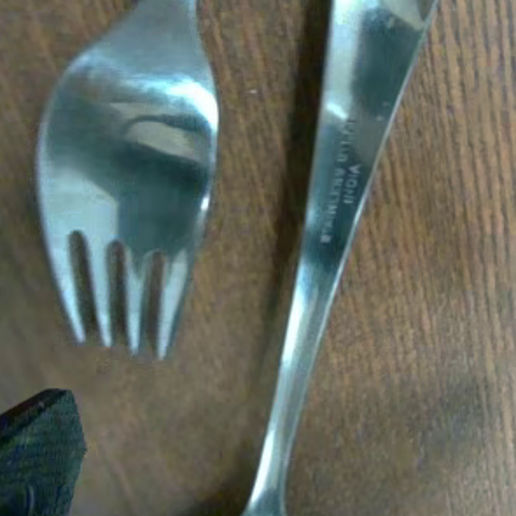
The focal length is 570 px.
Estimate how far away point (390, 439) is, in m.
0.125
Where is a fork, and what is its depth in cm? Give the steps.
Position in the image: (126, 160)
Edge pixels: (41, 127), (216, 128)
Apparent span = √((216 - 41)² + (128 - 127)²) = 175 px
Real span ≈ 2.6 cm
Depth = focal length · real span / apparent span = 570 · 2.6 / 175 = 8.5 cm
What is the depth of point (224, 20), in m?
0.094
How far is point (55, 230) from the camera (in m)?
0.093
